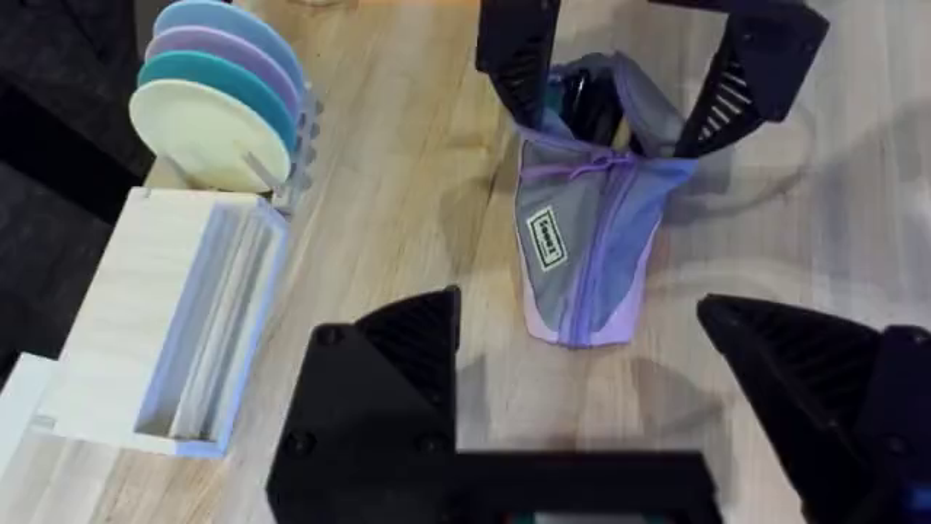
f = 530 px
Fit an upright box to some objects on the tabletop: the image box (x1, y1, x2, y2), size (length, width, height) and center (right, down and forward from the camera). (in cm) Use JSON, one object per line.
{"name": "white wooden box", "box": [32, 188, 287, 457], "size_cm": [18.0, 11.2, 5.5], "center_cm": [-21.2, 4.1, 38.9]}

